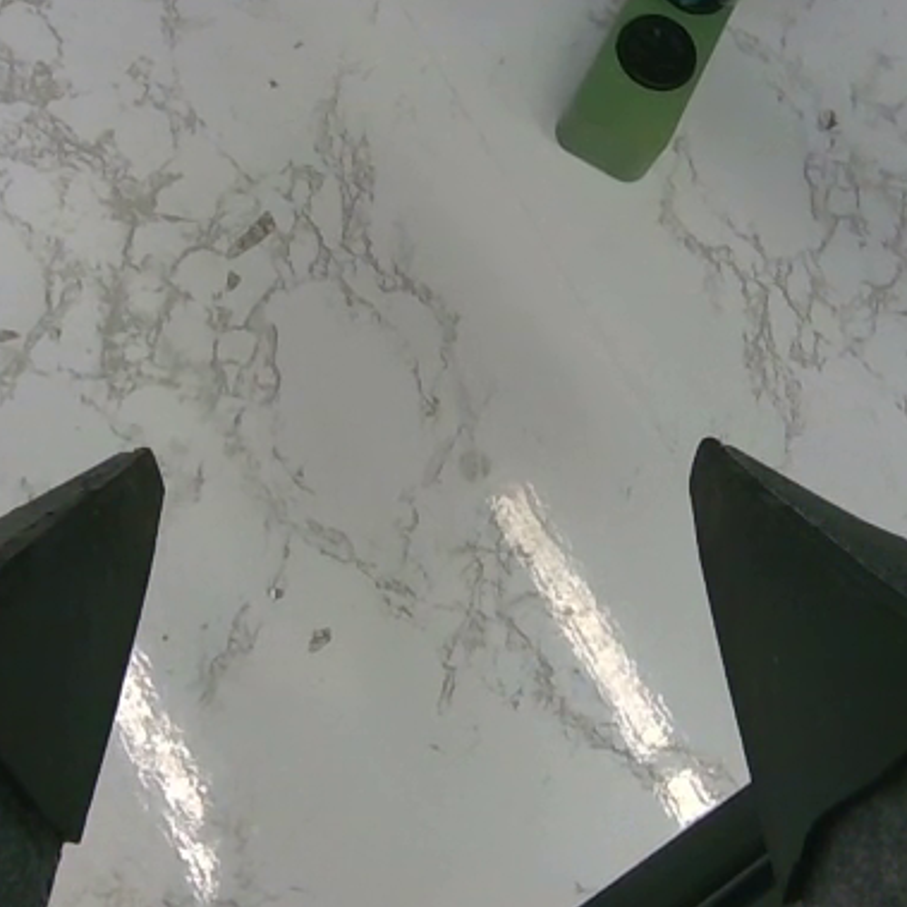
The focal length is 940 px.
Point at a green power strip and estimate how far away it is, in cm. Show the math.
Pixel: (618, 125)
Edges: (610, 32), (696, 79)
Size in pixels = √((696 − 610)² + (79 − 32)²) = 98 px
Real size ≈ 4.3 cm
Depth = focal length × real size / size in pixels = 940 × 4.3 / 98 = 41.2 cm
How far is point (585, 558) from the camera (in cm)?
39.1
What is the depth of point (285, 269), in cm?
39.7
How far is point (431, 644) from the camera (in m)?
0.373
